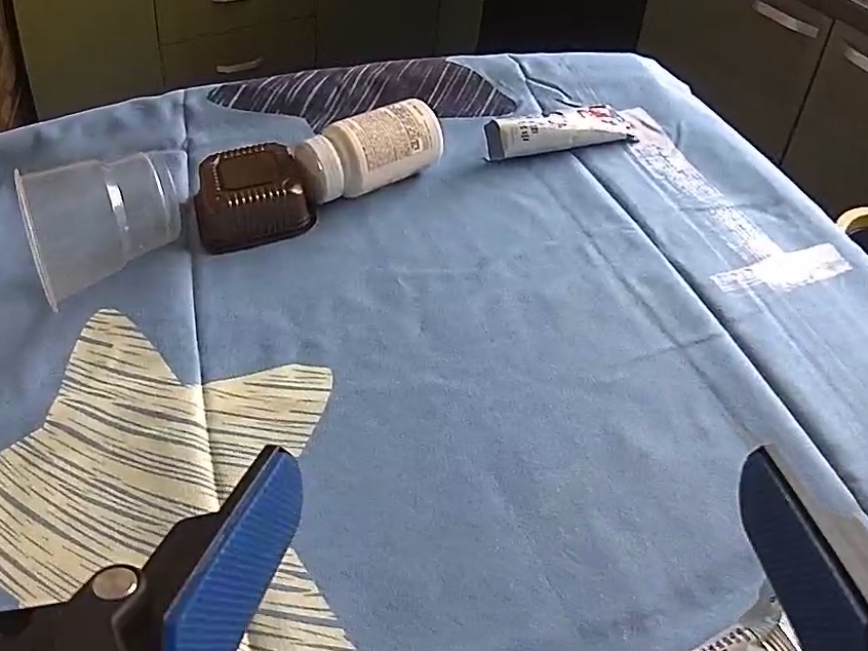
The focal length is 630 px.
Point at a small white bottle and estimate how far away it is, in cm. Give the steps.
Position in the image: (361, 153)
Endpoints: (358, 115), (383, 185)
Span in pixels = √((383 - 358)² + (185 - 115)²) = 74 px
True span ≈ 4.4 cm
Distance from the camera = focal length × true span / span in pixels = 630 × 4.4 / 74 = 37.5 cm
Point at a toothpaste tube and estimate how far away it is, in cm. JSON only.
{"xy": [589, 125], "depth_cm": 43.7}
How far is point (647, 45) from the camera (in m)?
1.163
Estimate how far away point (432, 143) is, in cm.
37.3
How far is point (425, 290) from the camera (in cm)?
32.3
